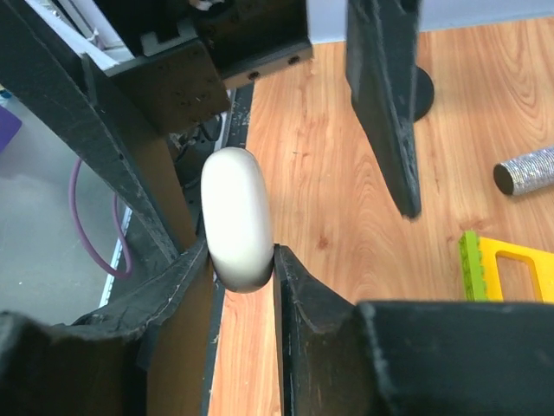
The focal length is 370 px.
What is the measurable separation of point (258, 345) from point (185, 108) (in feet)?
1.043

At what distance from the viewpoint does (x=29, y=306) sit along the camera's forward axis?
0.486m

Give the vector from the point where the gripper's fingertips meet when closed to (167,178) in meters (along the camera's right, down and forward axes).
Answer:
(-0.033, -0.030, 0.009)

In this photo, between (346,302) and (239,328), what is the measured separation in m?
0.361

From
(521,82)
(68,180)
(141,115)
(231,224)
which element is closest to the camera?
(231,224)

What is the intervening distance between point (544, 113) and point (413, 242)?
0.241 meters

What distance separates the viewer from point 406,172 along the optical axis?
0.137m

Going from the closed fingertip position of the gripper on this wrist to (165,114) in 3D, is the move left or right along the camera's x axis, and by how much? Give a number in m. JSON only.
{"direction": "left", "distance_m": 0.036}

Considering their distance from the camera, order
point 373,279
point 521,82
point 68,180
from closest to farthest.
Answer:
1. point 373,279
2. point 521,82
3. point 68,180

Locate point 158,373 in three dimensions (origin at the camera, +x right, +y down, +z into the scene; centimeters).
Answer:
(-2.1, 2.9, 6.4)

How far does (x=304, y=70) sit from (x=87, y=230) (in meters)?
0.408

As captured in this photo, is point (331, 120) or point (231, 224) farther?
point (331, 120)

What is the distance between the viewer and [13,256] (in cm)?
52.9

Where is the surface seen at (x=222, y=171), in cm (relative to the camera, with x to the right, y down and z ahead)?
(-1.9, -1.2, 12.4)

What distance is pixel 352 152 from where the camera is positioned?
502 mm

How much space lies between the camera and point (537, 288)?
14.98 inches

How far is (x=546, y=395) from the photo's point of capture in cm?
3.1

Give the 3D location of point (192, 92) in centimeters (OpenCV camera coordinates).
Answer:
(-3.6, -4.9, 15.6)

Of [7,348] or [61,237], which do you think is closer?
[7,348]

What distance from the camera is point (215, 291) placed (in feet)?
1.488

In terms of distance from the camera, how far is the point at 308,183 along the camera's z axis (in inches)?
19.39

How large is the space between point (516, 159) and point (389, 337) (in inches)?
18.37

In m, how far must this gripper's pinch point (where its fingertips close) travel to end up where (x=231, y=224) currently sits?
0.031

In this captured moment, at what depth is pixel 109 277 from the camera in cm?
48.3

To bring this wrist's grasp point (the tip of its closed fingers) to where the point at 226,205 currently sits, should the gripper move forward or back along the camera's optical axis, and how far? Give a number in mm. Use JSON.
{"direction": "back", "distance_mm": 28}

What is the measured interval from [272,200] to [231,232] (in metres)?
0.372
